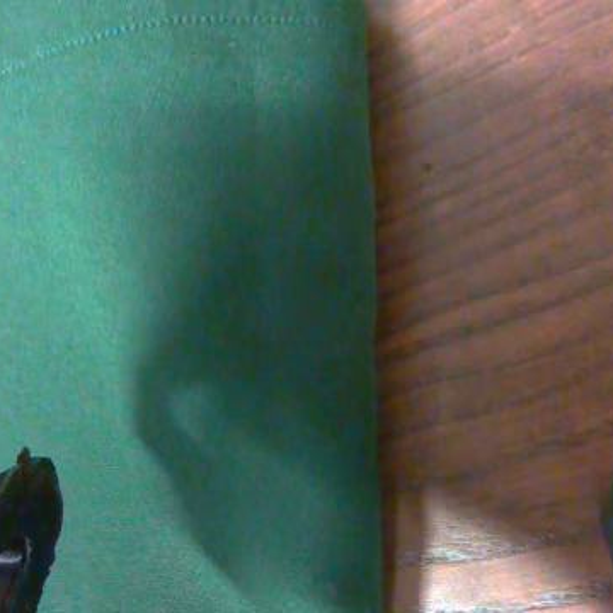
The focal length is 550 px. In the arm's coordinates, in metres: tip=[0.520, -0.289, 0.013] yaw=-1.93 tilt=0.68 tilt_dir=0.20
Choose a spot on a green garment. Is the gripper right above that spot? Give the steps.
Green garment: at (85, 249)
Spot straight below the gripper: (370, 486)
Gap right in the image ≈ -0.069 m
Gap up in the image ≈ 0.053 m
Image right, in the arm's axes = (cos(yaw), sin(yaw)) = (cos(-1.93), sin(-1.93)) = (-0.352, -0.936)
Image up, in the arm's axes = (-sin(yaw), cos(yaw)) = (0.936, -0.352)
Move = gap right × image right + gap up × image up = -0.069 × (-0.352, -0.936) + 0.053 × (0.936, -0.352) = (0.074, 0.046) m
Target = tip + move = (0.520, -0.289) + (0.074, 0.046) = (0.594, -0.243) m
Length of the move = √(0.074² + 0.046²) = 0.087 m
Lined up (within 0.02 m)? 0.087 ≥ 0.02, so no
